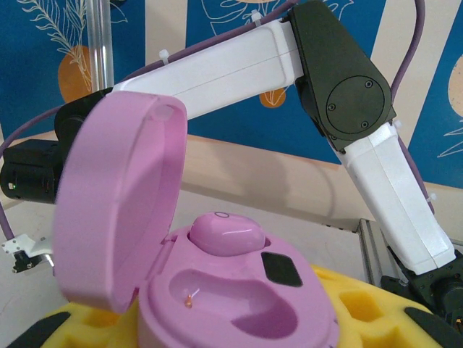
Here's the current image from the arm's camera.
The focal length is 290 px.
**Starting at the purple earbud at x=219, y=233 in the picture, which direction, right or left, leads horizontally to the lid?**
Left.

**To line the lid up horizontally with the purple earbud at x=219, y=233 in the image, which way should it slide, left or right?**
Right.

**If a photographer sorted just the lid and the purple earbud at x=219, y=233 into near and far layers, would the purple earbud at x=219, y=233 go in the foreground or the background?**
The background.

